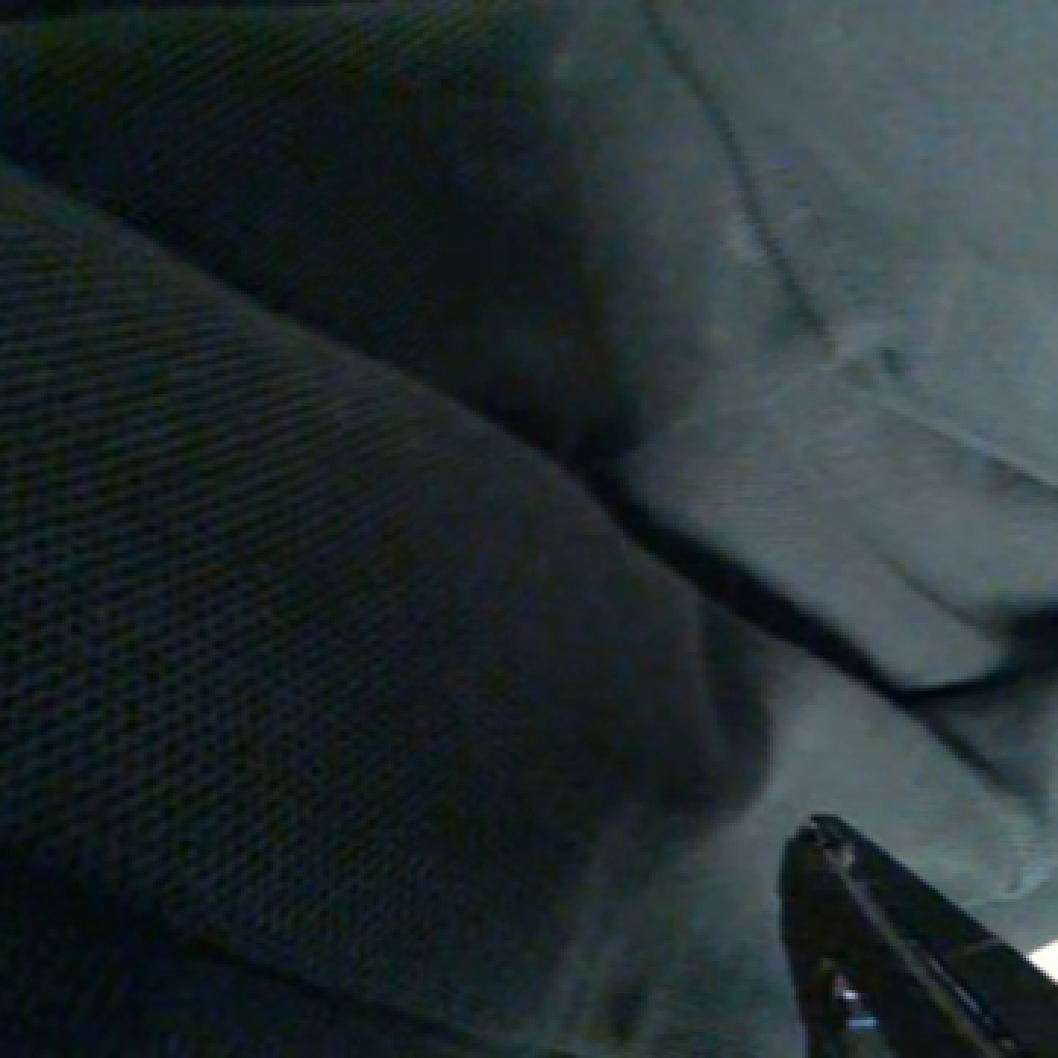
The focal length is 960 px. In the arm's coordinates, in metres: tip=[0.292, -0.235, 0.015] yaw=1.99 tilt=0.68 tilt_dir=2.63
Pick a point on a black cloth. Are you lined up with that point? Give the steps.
Black cloth: pixel (930, 427)
Spot straight below the gripper: (425, 801)
Error right in the image: about 0.089 m
Error up in the image: about 0.047 m
Image right, in the arm's axes = (cos(yaw), sin(yaw)) = (cos(1.99), sin(1.99)) = (-0.407, 0.913)
Image up, in the arm's axes = (-sin(yaw), cos(yaw)) = (-0.913, -0.407)
Move = error right * image right + error up * image up = 0.089 * (-0.407, 0.913) + 0.047 * (-0.913, -0.407) = (-0.079, 0.062) m
Target = tip + move = (0.292, -0.235) + (-0.079, 0.062) = (0.213, -0.173) m
Length of the move = sqrt((-0.079)^2 + 0.062^2) = 0.100 m
Lined up (within 0.02 m)? 0.100 >= 0.02, so no
